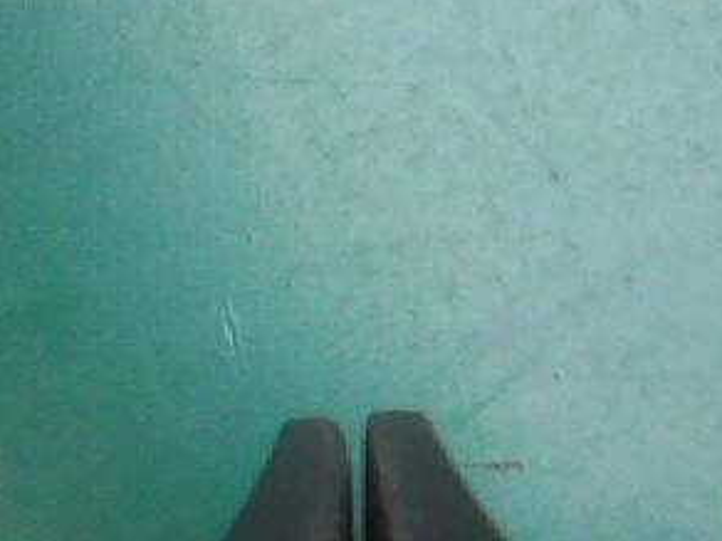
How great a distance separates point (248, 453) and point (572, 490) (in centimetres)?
5.4

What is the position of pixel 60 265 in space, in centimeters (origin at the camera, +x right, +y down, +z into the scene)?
(-5.3, -0.1, 21.4)

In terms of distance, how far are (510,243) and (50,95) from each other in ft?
0.284

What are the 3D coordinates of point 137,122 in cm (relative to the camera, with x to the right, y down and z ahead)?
(-4.0, -2.7, 21.7)

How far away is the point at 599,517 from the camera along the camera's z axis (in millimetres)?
206

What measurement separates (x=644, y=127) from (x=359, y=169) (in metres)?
0.051

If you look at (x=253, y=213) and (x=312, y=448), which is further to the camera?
(x=253, y=213)

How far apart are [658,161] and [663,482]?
0.180 ft

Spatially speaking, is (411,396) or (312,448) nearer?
(312,448)

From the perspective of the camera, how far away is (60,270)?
0.702 ft

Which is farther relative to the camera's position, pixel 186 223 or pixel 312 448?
pixel 186 223

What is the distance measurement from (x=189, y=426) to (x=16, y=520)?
1.27 inches

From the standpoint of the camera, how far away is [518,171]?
0.215 meters

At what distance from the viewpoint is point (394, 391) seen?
0.688ft

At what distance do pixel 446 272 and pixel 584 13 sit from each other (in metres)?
0.054

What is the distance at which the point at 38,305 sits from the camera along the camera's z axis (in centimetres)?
21.3

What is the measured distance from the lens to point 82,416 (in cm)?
21.0

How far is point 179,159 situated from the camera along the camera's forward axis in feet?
0.709

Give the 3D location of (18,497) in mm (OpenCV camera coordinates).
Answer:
(-57, 38, 208)

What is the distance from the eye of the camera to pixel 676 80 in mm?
216

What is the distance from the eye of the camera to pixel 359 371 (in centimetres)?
21.0
